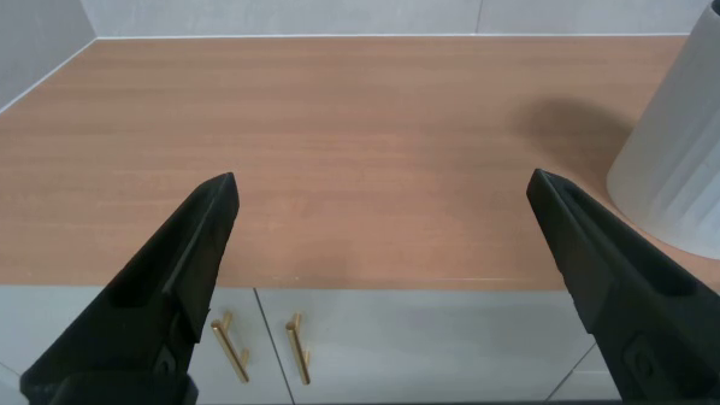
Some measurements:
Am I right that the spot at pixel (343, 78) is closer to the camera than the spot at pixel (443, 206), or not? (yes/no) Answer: No.
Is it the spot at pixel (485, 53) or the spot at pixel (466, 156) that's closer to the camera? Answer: The spot at pixel (466, 156).
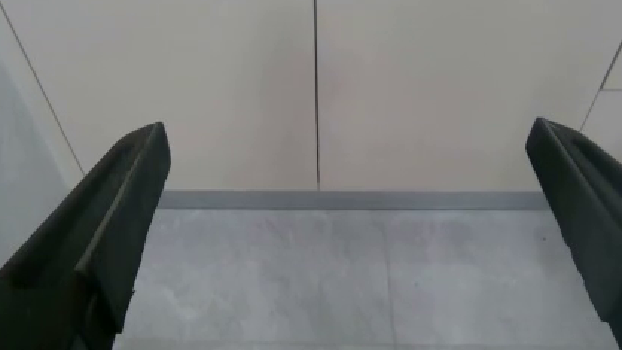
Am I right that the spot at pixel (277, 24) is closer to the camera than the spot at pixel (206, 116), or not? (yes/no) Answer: Yes.
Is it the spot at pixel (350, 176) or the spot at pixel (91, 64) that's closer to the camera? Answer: The spot at pixel (91, 64).
